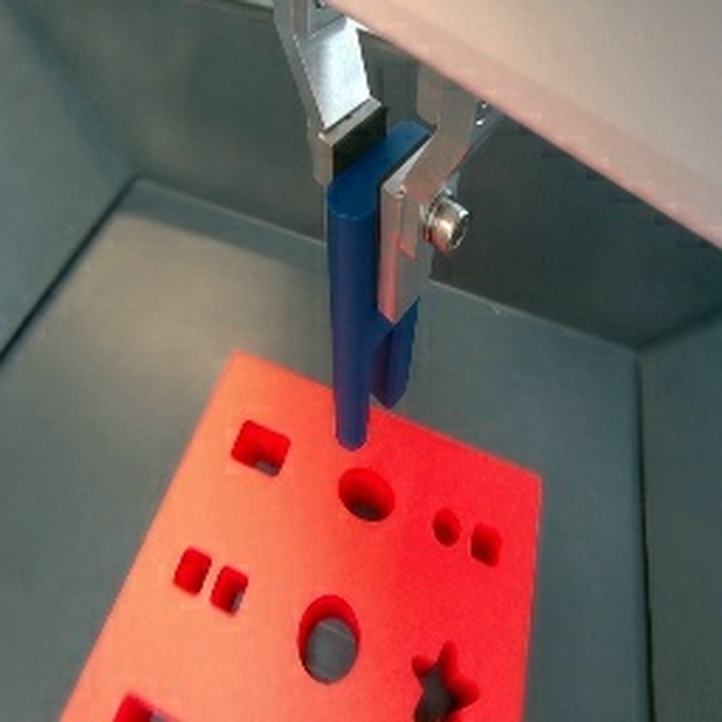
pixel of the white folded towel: white folded towel not visible
viewer distance to the block seen at (311, 565): 265 millimeters
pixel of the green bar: no green bar visible
